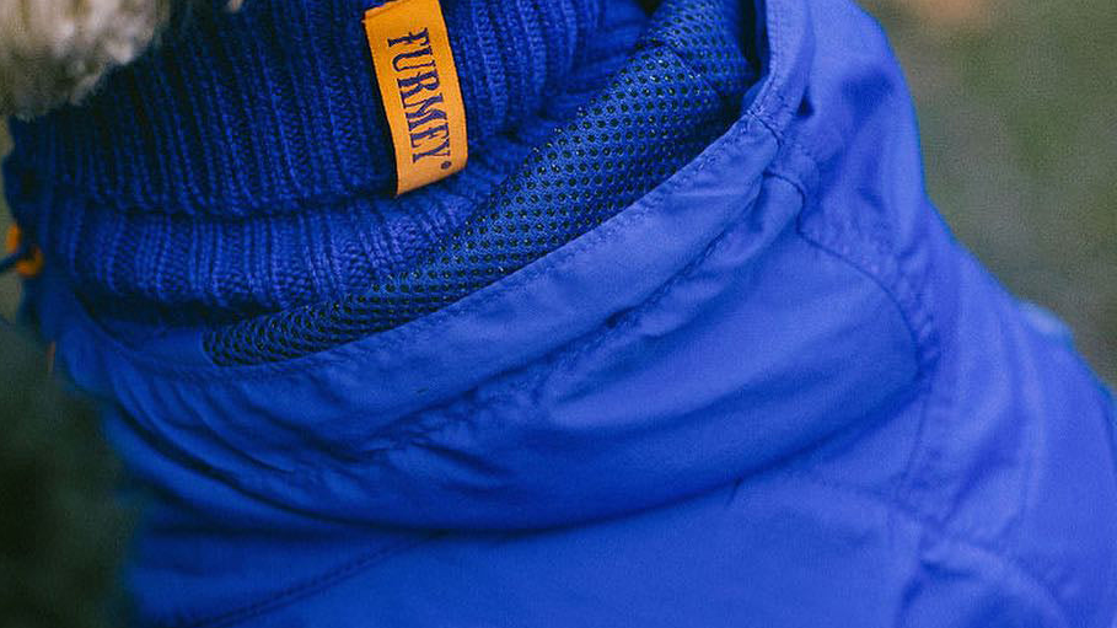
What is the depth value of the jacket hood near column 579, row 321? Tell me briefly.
Looks like 17.2 inches.
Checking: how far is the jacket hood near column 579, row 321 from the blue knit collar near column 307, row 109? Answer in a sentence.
That's roughly 2.5 inches.
